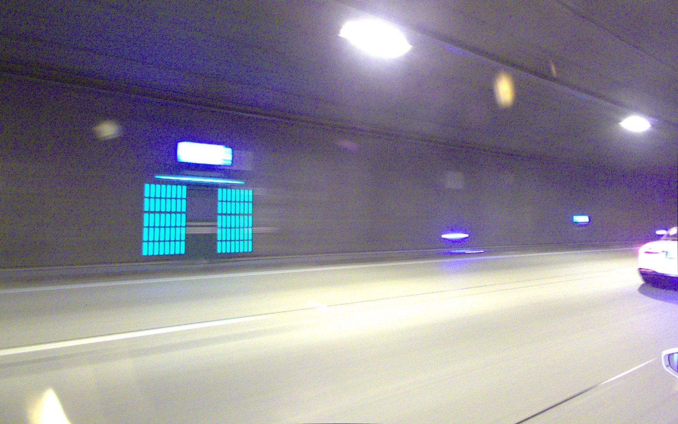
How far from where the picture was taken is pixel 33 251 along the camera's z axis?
25.6 feet

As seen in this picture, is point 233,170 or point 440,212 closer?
point 233,170

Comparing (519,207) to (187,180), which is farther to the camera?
(519,207)

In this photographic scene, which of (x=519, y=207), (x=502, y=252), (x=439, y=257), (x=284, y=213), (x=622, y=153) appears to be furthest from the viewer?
(x=622, y=153)

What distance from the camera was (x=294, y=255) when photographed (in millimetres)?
10532

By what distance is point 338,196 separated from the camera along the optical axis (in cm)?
1182

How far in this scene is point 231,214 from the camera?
9969 mm

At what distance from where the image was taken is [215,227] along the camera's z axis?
988 cm

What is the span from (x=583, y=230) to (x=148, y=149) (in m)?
21.7

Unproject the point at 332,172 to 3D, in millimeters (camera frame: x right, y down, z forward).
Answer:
(-314, -1372, 11705)

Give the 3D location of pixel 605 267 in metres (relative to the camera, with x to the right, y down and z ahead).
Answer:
(7.72, 1.49, 10.19)

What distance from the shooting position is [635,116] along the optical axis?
11936 mm

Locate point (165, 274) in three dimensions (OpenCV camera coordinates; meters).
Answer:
(-3.98, 1.30, 7.86)

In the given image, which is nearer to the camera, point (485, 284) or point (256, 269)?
point (485, 284)

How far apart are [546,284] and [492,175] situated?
9.30 metres

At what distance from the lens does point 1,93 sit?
299 inches

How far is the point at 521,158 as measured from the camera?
1710cm

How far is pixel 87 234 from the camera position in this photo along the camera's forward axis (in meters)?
8.25

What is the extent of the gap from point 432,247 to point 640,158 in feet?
52.9

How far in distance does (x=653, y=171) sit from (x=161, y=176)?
3002 centimetres

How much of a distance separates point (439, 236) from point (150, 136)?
1076 cm

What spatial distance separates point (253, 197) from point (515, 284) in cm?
723

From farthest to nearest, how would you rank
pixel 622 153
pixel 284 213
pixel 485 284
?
pixel 622 153 → pixel 284 213 → pixel 485 284
